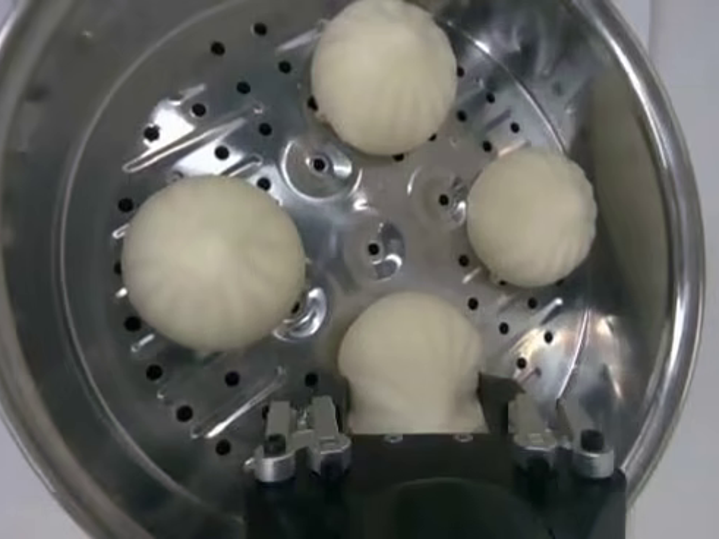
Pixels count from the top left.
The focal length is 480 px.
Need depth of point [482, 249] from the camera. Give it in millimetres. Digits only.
261

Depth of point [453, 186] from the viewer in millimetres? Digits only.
273

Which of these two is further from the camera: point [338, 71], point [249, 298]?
point [338, 71]

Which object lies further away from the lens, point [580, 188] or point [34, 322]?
point [580, 188]

